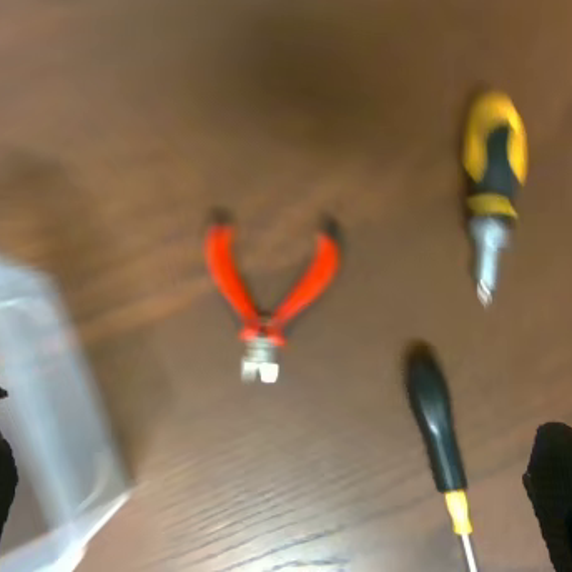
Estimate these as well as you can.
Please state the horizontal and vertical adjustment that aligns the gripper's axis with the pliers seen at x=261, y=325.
4mm left and 99mm down
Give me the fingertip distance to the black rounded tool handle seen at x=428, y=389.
about 240mm
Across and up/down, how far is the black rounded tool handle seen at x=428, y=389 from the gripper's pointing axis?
93mm right and 122mm down
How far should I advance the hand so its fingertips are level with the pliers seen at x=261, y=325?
about 220mm
